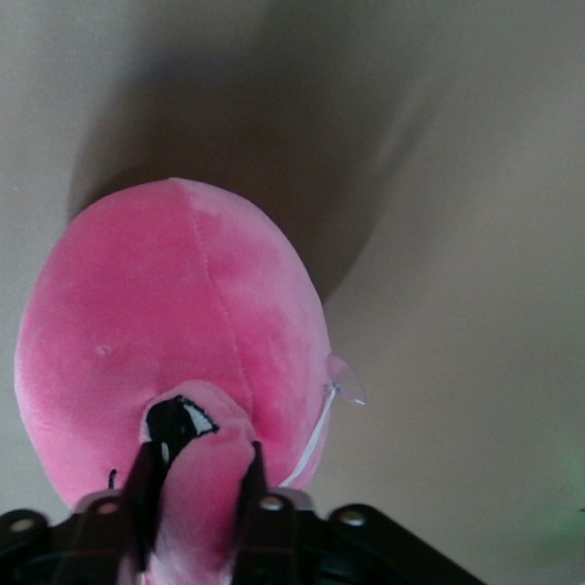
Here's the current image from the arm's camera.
* **the pink toy at (x=168, y=329) separation from fingertips:** 0.049 m.
